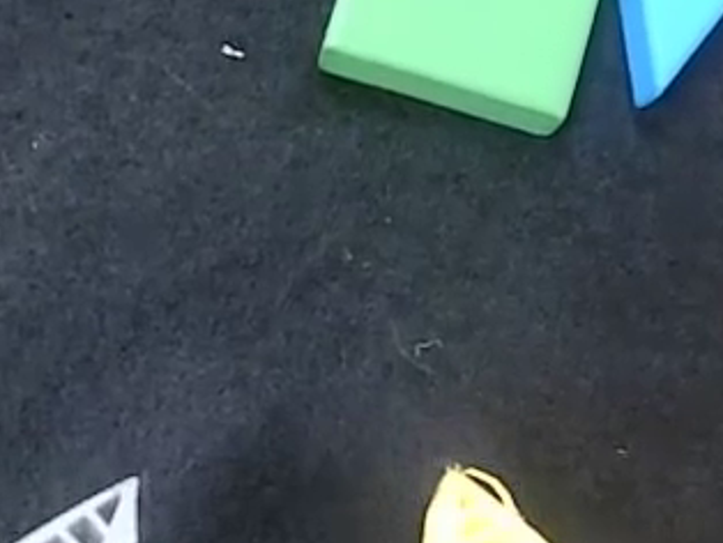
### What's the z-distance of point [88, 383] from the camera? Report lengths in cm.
About 14.1cm from the camera.

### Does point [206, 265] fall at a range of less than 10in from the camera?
Yep

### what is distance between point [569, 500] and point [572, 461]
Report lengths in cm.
I get 0.5cm.

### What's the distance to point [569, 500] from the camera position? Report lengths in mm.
That's 146mm.

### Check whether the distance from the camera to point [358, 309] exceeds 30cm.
Nope

